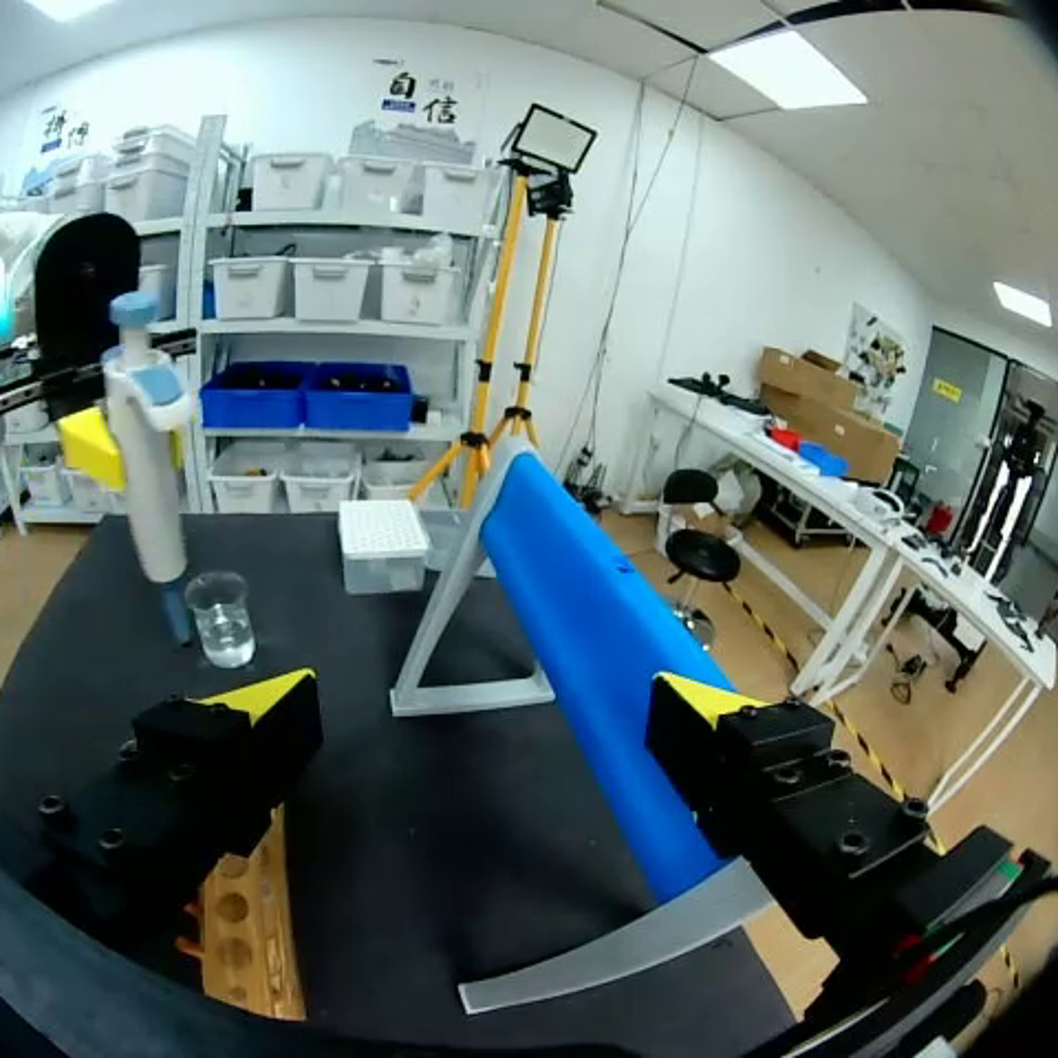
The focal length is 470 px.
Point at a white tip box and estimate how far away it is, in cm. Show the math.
Pixel: (384, 541)
Opposite edges: (342, 547), (430, 547)
Size in pixels = 430 - 342 = 88 px
Actual size: about 10.6 cm
Distance from the camera = focal length * actual size / size in pixels = 470 * 10.6 / 88 = 56.6 cm
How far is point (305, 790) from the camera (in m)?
0.315
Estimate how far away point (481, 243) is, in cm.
181.4
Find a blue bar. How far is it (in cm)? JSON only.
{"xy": [589, 640], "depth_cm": 19.1}
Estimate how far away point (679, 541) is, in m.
1.691
